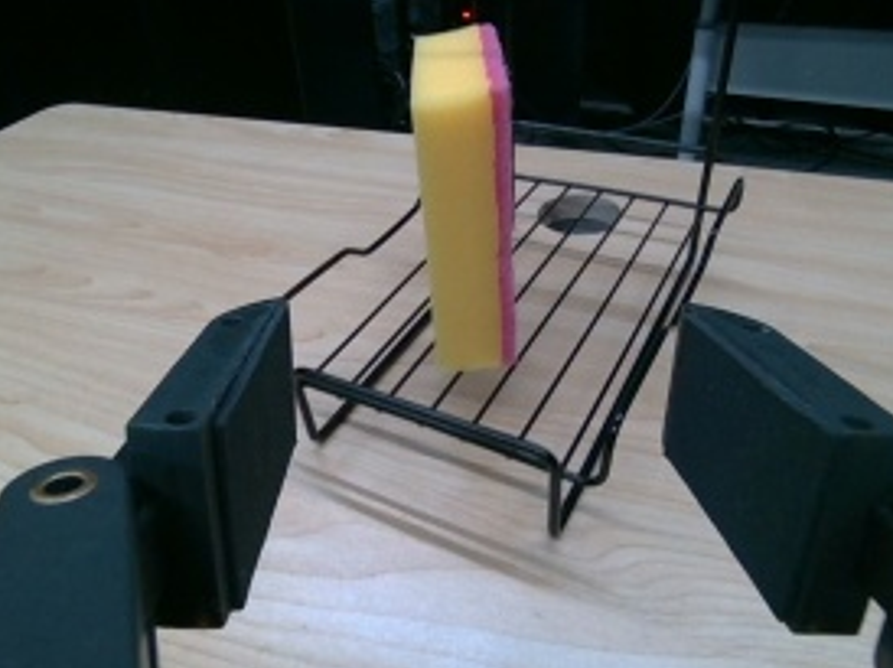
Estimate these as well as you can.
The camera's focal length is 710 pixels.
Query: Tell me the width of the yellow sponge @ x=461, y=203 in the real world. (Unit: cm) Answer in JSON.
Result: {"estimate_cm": 2.9}
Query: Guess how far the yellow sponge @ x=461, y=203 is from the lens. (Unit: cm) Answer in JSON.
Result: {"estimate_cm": 22.8}
